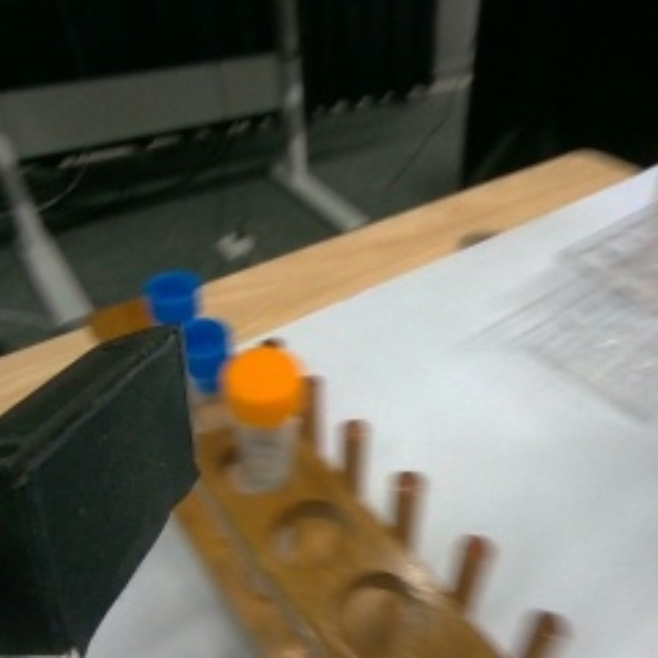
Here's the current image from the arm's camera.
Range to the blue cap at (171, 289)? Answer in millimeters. Approximately 193 millimetres
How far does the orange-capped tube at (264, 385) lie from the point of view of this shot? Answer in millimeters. Approximately 156 millimetres
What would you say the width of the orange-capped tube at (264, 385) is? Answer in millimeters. Approximately 17 millimetres
